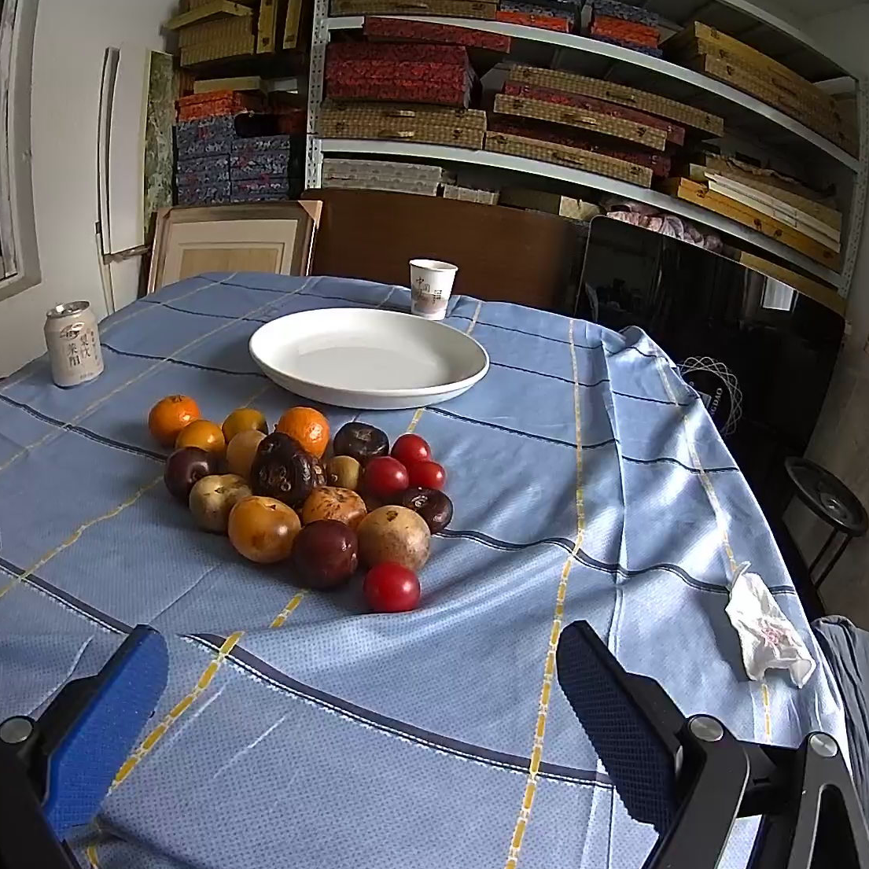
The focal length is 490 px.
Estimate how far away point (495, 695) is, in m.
0.23
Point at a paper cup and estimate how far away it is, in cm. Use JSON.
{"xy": [429, 276], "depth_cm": 66.3}
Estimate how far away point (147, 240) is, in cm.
156.2
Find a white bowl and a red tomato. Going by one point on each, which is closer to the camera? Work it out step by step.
White bowl: at (355, 358), depth ≈ 55.0 cm
Red tomato: at (390, 588), depth ≈ 25.7 cm
Depths: 25.7 < 55.0
Closer: red tomato
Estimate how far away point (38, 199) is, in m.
1.05
